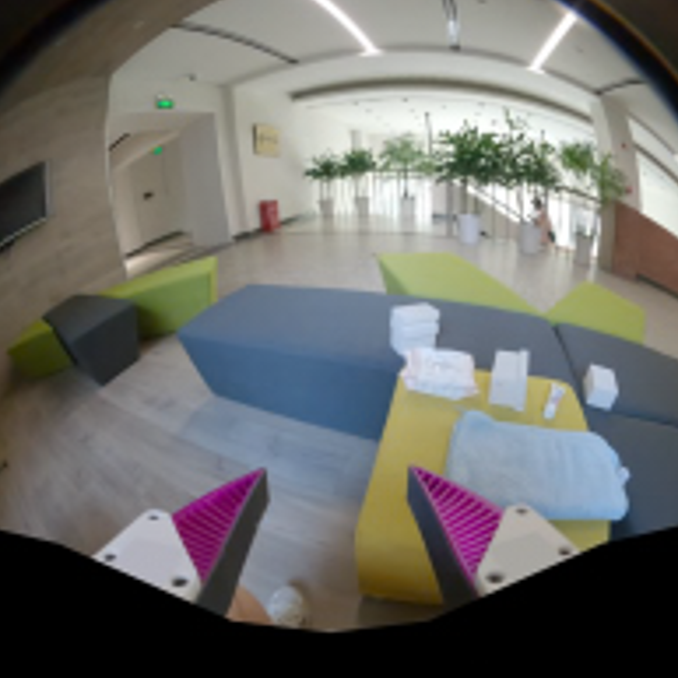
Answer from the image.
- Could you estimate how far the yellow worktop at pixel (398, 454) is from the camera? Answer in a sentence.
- The camera is 0.47 metres from the yellow worktop at pixel (398, 454).
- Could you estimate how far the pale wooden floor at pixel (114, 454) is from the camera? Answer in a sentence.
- The camera is 0.95 metres from the pale wooden floor at pixel (114, 454).
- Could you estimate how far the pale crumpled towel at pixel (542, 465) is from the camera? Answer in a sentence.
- The camera is 0.36 metres from the pale crumpled towel at pixel (542, 465).
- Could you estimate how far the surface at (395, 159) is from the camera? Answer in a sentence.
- The camera is 5.42 metres from the surface at (395, 159).
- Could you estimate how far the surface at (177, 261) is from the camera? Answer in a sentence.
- The camera is 4.08 metres from the surface at (177, 261).
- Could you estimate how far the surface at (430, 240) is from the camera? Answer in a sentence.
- The camera is 3.92 metres from the surface at (430, 240).
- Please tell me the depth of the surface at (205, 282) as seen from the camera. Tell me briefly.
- Roughly 1.81 metres from the viewpoint.
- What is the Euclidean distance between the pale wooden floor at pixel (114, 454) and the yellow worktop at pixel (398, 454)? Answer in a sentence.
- That's roughly 1.17 metres.
